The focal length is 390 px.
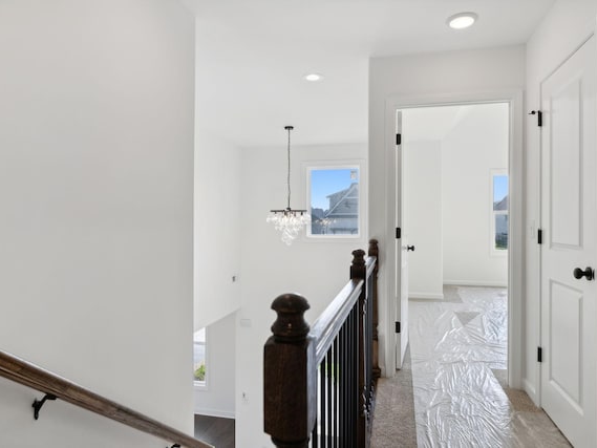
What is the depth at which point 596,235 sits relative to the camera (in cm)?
175

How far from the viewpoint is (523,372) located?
2.65 meters

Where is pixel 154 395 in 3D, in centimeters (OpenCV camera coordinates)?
(-77, 92, 207)

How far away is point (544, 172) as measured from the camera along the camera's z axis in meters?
2.38

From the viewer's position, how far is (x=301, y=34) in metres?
2.64

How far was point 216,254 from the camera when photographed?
19.2 feet

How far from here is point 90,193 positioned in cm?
167

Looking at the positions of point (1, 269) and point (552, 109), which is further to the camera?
point (552, 109)

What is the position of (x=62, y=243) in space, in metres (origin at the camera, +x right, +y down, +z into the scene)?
(-0.94, 0.08, 1.53)

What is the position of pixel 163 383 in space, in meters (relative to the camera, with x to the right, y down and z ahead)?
(-0.75, 0.88, 2.13)

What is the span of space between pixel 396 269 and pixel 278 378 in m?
2.36

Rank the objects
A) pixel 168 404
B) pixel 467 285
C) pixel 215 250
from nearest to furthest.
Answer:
pixel 168 404
pixel 215 250
pixel 467 285

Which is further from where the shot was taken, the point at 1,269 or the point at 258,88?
the point at 258,88

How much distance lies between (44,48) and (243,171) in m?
5.37

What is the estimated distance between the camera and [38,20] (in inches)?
55.8

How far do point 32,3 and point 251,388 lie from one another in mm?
6317

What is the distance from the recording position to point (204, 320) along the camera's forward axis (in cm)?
540

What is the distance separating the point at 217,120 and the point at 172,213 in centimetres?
290

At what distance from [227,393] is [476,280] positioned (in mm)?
5090

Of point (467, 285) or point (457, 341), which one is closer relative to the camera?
point (457, 341)

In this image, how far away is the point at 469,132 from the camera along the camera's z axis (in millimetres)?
7248

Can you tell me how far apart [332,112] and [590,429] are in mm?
3716

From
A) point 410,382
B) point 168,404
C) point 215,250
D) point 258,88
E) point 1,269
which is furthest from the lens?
point 215,250
